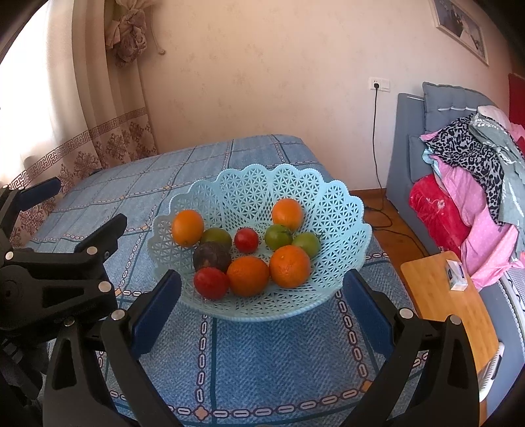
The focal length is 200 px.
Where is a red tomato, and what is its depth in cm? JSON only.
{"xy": [210, 282], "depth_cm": 14.9}
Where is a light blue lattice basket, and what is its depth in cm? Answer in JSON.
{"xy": [239, 199], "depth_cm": 27.5}
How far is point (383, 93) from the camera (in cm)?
100.2
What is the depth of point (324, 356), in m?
0.124
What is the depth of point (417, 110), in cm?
93.7
